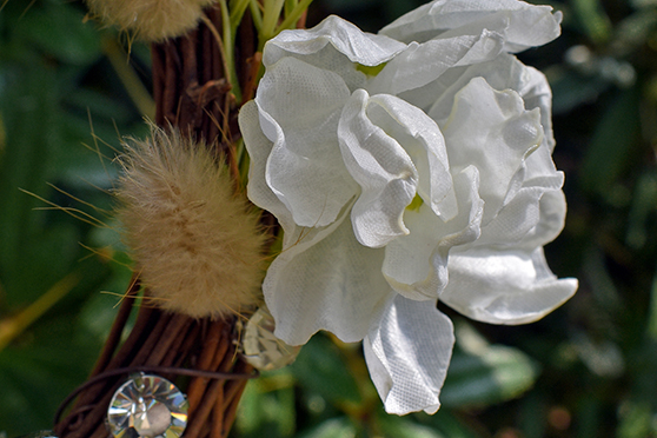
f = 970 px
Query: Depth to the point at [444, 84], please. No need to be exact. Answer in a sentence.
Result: Seen from the camera, the point at [444, 84] lies at a depth of 0.16 m.
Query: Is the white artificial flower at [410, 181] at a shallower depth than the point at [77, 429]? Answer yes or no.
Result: yes
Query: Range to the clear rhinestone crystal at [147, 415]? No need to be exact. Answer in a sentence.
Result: Along the camera's viewing axis, the clear rhinestone crystal at [147, 415] is 0.17 m out.
